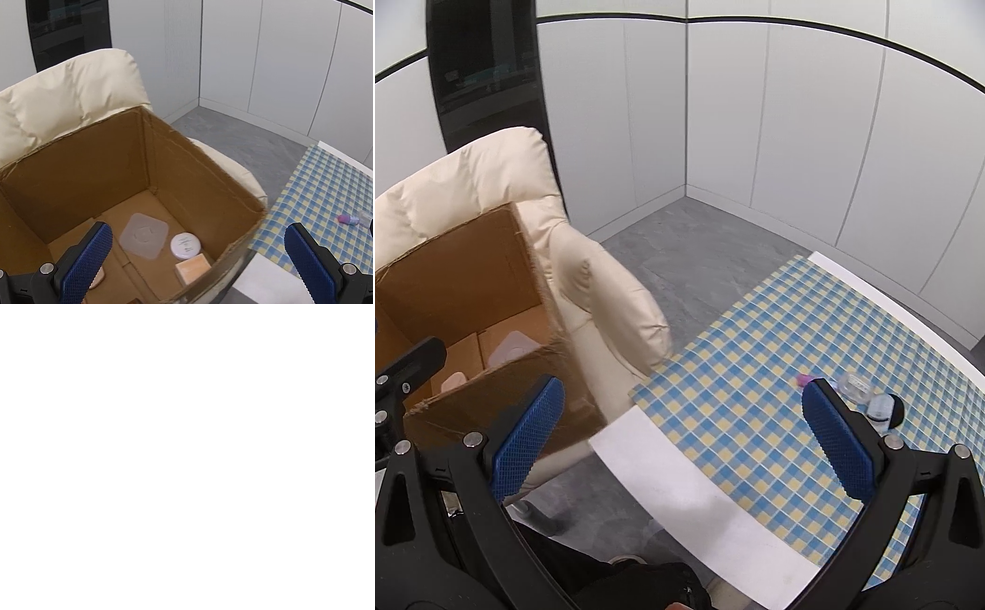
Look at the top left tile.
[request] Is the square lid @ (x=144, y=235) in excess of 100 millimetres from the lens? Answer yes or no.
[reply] Yes
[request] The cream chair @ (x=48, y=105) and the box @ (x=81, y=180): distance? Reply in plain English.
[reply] Close to 220 millimetres.
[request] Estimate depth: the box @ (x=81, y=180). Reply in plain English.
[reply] The depth is 344 millimetres.
